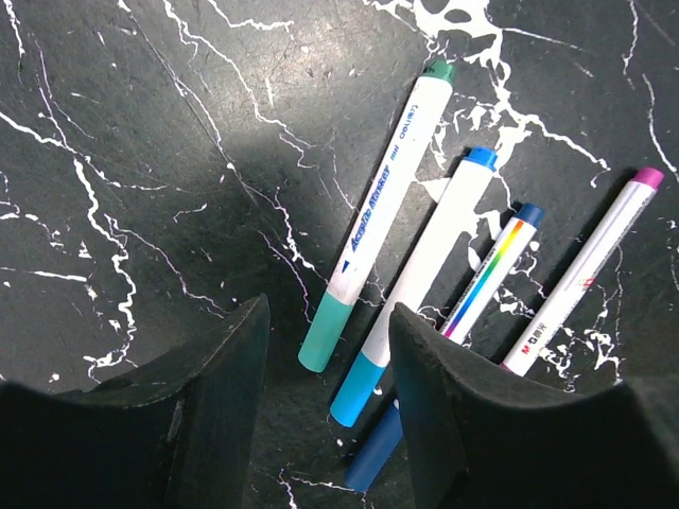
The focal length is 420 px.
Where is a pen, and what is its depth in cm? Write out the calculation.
Pixel: (432, 90)
Edge pixels: (306, 367), (445, 62)
Apparent size = sqrt((445 - 306)^2 + (367 - 62)^2) = 335 px
Real size ≈ 12.3 cm
Distance = focal length * real size / apparent size = 420 * 12.3 / 335 = 15.4 cm
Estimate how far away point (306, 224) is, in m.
0.16
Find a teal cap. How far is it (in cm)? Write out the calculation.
Pixel: (331, 318)
Edge pixels: (307, 369), (338, 301)
Apparent size = sqrt((338 - 307)^2 + (369 - 301)^2) = 75 px
Real size ≈ 3.0 cm
Distance = focal length * real size / apparent size = 420 * 3.0 / 75 = 16.8 cm
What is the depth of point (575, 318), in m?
0.19
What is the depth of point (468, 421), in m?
0.06
